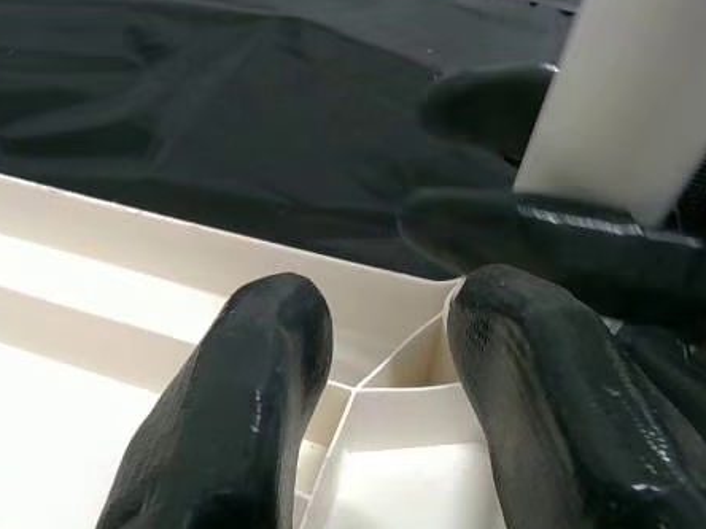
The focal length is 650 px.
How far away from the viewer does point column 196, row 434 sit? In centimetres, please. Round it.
6 centimetres
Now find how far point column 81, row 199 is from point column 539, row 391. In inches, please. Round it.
8 inches
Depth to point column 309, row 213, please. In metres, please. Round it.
0.31 metres
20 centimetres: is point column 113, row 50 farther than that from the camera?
yes
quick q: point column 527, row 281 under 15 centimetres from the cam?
yes
